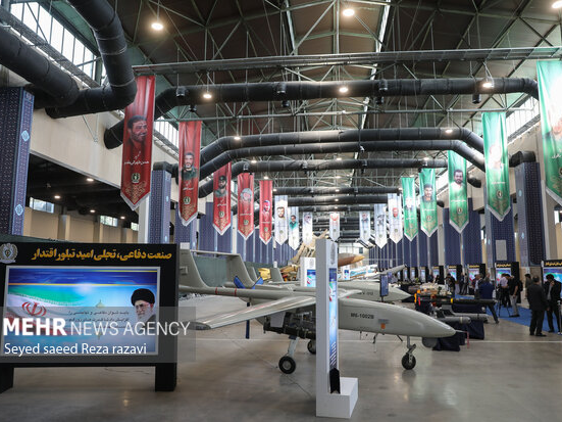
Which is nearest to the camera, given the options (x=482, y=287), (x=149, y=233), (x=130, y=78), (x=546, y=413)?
(x=546, y=413)

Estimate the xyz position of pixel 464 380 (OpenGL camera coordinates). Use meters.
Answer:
(3.22, -2.97, -7.46)

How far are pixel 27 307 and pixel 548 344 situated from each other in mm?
11745

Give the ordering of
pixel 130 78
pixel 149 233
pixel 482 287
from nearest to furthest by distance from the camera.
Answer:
pixel 130 78
pixel 482 287
pixel 149 233

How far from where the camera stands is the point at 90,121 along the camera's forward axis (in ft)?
62.2

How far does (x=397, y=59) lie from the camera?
15.3 m

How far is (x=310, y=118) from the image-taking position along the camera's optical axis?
2885 centimetres

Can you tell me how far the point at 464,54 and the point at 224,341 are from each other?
1269cm

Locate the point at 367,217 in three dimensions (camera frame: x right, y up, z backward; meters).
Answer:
(9.31, -0.66, -45.78)

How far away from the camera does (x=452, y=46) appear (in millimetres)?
18436

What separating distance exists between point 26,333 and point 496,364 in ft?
28.5

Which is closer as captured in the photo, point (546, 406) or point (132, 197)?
point (546, 406)

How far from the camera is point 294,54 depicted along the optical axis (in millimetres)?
16323

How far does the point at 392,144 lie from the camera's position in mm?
23326

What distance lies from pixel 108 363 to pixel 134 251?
1.66 metres

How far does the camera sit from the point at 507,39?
17.7 m

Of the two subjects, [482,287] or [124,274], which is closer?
[124,274]

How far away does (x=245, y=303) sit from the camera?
23101 mm

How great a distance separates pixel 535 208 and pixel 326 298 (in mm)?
19473

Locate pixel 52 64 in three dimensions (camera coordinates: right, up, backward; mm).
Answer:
(-6786, 4334, -12770)

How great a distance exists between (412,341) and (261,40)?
13293 mm

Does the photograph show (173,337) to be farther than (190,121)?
No

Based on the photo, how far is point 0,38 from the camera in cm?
1057
